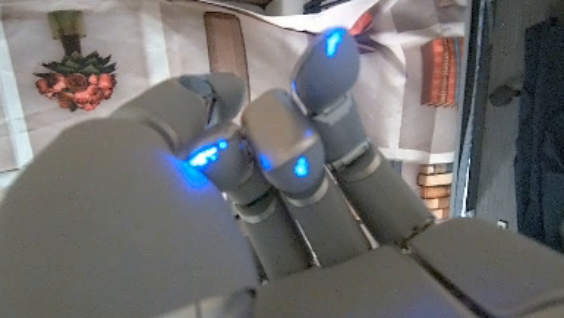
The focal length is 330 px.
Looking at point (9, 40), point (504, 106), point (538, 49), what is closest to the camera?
point (9, 40)

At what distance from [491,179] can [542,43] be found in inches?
30.33

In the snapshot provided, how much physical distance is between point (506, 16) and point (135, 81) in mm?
2238

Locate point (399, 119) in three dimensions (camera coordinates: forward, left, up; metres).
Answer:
(0.661, -0.223, 0.068)

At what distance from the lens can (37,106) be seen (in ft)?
1.305

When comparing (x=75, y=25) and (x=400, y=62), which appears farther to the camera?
(x=400, y=62)

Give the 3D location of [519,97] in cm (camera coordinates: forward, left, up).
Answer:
(195.4, -129.6, 30.1)

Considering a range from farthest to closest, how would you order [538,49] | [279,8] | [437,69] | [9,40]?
[538,49]
[437,69]
[279,8]
[9,40]

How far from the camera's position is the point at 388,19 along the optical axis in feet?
2.032

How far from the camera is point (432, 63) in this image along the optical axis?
2.031 ft

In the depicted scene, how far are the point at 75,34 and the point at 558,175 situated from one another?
2036mm

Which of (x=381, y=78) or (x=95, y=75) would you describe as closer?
(x=95, y=75)

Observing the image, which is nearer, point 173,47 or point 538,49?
point 173,47

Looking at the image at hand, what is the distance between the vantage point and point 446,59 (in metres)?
0.615

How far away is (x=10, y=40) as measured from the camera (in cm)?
38.3

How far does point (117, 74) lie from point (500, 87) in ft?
7.347

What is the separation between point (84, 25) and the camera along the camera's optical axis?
0.409m

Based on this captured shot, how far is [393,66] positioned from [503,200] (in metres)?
1.859

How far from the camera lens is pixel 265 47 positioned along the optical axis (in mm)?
488

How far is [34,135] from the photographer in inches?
15.74

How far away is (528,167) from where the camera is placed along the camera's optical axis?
1823 mm

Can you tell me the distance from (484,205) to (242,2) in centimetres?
223.8

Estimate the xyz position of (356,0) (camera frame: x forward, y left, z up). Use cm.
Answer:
(50.0, -10.5, 20.8)
